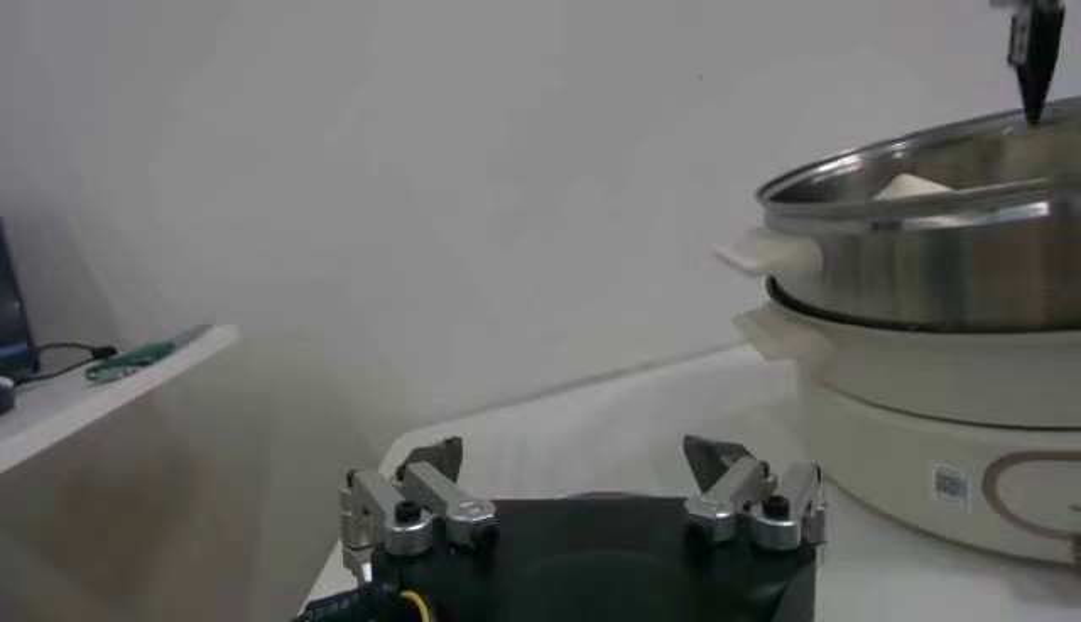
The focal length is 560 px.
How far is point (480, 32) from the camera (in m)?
0.63
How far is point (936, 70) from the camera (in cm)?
61.6
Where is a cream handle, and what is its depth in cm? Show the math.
Pixel: (767, 254)
Edges: (715, 251), (820, 251)
Apparent size = 820 - 715 = 105 px
True size ≈ 7.3 cm
Distance = focal length × true size / apparent size = 560 × 7.3 / 105 = 38.9 cm
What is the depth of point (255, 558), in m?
0.86
